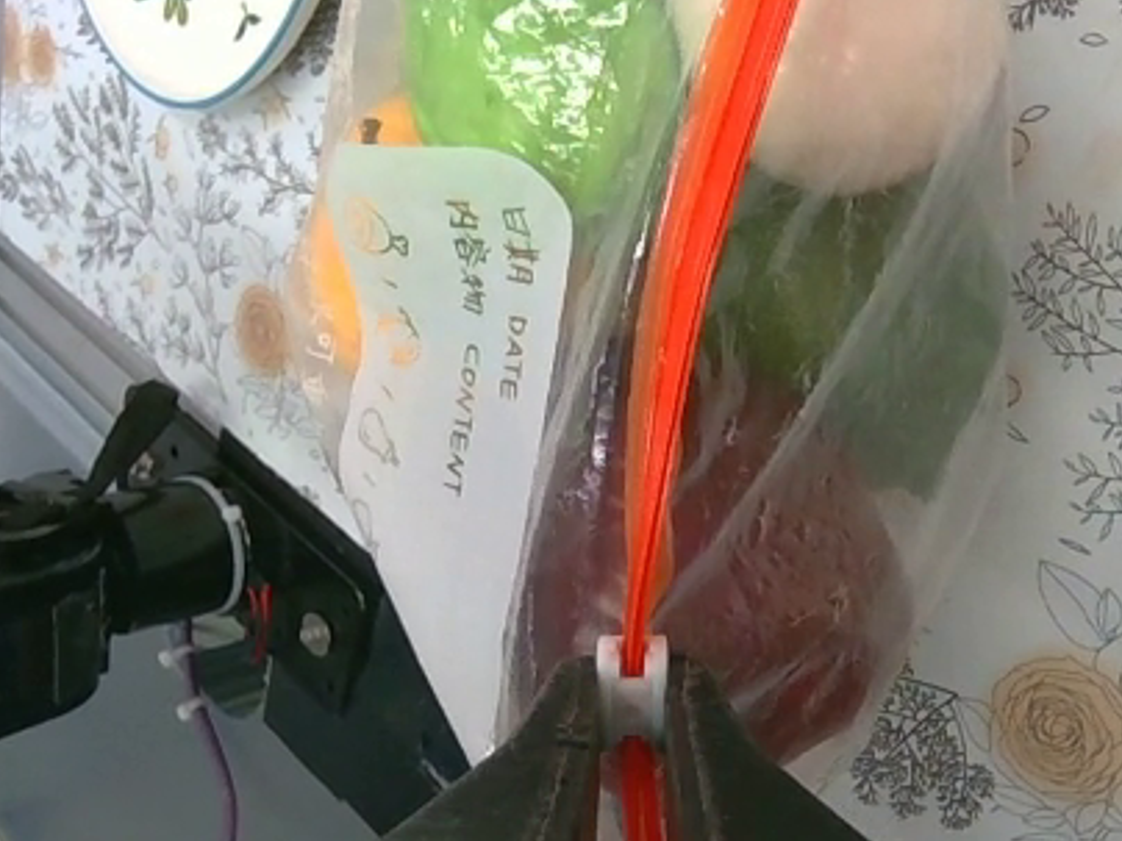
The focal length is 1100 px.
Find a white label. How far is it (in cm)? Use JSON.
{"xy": [456, 237], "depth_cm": 16.6}
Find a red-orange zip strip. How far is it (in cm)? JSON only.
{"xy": [740, 59], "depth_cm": 12.4}
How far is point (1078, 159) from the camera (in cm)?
25.3
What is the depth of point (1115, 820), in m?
0.277
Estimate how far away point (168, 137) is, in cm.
48.5
